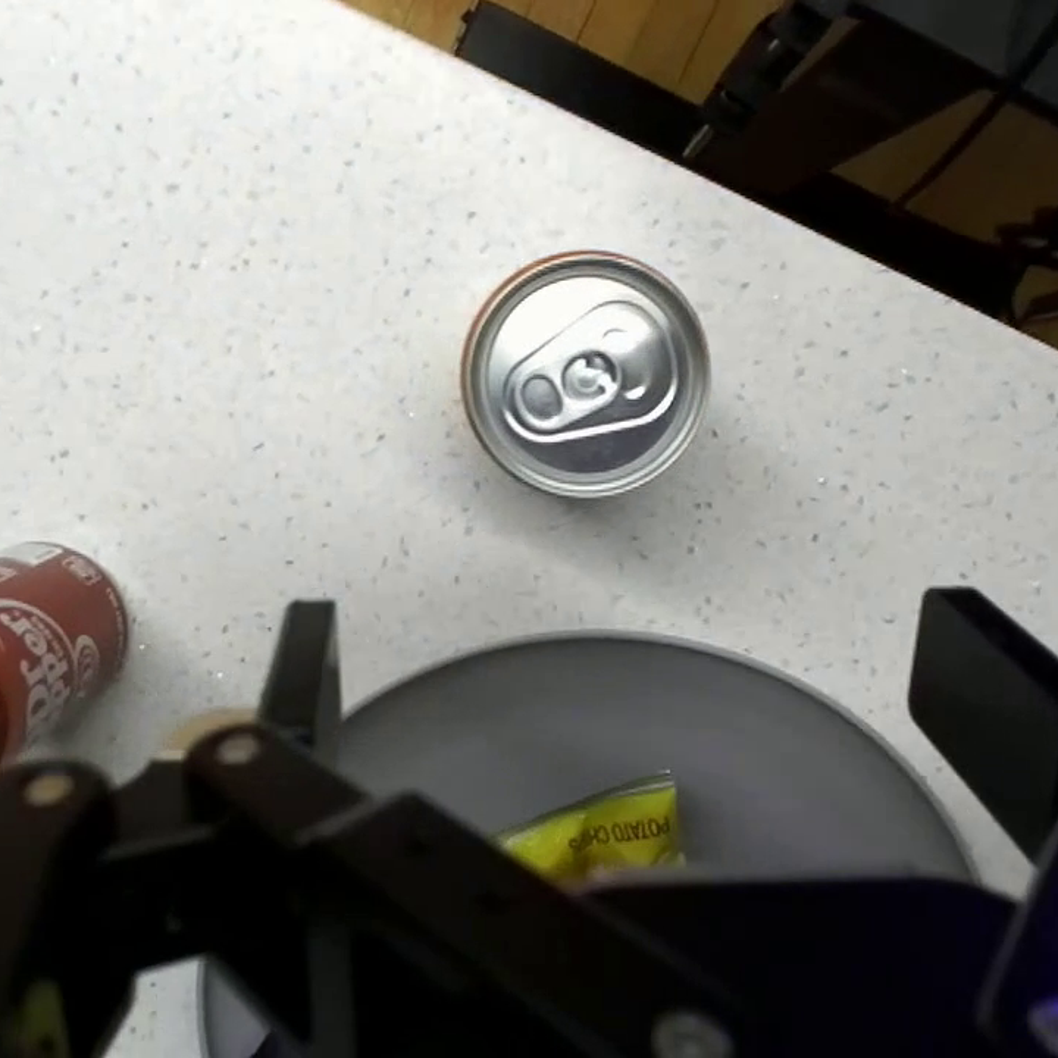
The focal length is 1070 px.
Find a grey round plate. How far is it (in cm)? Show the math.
Pixel: (537, 722)
Opposite edges: (376, 697), (935, 803)
Span in pixels = √((935 - 376)² + (803 - 697)²) = 569 px
Real span ≈ 18.1 cm
Distance from the camera = focal length · real span / span in pixels = 1070 · 18.1 / 569 = 34.0 cm
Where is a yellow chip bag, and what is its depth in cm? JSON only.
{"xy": [614, 832], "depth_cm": 32.9}
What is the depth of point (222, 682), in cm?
36.2
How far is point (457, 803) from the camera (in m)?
0.360
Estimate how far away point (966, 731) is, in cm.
14.6
